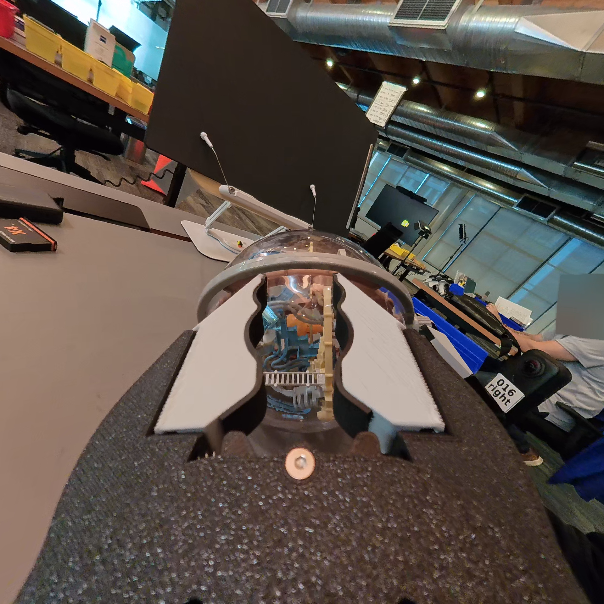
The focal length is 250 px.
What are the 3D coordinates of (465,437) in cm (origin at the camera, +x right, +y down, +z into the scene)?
(3.9, 3.2, 6.1)

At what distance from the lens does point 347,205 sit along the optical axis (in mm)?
640

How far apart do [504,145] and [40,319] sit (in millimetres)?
5693

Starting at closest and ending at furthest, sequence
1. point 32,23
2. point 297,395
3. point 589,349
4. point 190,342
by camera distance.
point 190,342 < point 297,395 < point 32,23 < point 589,349

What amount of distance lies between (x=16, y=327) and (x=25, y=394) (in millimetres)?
71

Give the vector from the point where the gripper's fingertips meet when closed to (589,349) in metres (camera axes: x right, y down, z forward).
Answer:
(1.567, 0.271, 1.231)

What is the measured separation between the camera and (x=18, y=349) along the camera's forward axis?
0.671 ft

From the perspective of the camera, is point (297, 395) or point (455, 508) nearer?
point (455, 508)

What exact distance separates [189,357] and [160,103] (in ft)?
1.503

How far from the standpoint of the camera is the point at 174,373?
0.076m

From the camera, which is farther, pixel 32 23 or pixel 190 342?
pixel 32 23

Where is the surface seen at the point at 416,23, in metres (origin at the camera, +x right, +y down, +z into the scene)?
(1.084, -2.644, 2.402)

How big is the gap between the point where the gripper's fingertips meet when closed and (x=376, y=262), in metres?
0.072

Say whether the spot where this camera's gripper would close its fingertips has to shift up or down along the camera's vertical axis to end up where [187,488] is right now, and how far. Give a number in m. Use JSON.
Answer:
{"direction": "down", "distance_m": 0.050}

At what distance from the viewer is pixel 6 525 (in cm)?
13.5

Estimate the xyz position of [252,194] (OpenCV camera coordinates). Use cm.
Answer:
(-9.5, -20.5, 48.6)

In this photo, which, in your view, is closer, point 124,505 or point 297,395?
point 124,505

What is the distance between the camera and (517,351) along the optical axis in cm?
155.0

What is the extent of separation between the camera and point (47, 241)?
11.85 inches

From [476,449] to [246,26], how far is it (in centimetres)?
61.3

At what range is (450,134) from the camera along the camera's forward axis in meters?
4.583

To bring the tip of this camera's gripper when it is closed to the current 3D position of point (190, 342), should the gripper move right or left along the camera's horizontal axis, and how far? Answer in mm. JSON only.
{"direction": "left", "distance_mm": 38}

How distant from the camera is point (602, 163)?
3.243 m

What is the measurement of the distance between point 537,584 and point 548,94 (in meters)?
4.964

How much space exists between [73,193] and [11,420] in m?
0.432

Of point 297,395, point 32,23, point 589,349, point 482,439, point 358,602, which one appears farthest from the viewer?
point 589,349

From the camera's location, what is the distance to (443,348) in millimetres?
247
